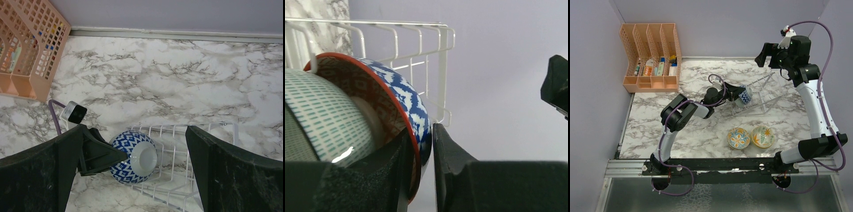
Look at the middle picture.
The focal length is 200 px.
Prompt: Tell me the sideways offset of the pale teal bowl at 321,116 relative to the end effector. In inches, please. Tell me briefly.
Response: 1.9 inches to the left, approximately.

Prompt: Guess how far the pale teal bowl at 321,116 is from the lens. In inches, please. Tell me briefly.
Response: The depth is 3.7 inches.

